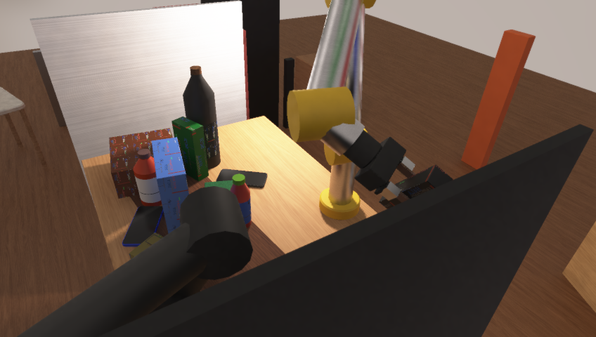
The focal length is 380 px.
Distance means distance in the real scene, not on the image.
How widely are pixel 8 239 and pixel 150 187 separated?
156.8cm

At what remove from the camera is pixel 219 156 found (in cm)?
121.5

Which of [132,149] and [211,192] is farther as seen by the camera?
[132,149]

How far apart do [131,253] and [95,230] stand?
145.1cm

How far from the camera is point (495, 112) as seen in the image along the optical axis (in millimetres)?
2487

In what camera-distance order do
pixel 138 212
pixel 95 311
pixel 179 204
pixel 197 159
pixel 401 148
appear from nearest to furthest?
pixel 95 311, pixel 401 148, pixel 179 204, pixel 138 212, pixel 197 159

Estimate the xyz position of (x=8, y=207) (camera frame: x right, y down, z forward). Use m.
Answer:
(-1.681, 0.227, 2.235)

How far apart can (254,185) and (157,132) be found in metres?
0.36

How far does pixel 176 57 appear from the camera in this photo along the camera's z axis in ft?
4.59

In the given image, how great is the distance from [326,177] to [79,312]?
81.0 cm

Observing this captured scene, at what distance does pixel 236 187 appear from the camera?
36.27 inches

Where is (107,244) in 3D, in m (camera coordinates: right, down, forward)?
(-0.458, 0.184, 0.926)

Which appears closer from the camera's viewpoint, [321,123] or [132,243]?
[321,123]

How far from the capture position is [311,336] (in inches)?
16.19

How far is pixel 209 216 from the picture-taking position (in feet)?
1.88

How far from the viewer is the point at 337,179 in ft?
3.22

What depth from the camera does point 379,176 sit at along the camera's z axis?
23.99 inches
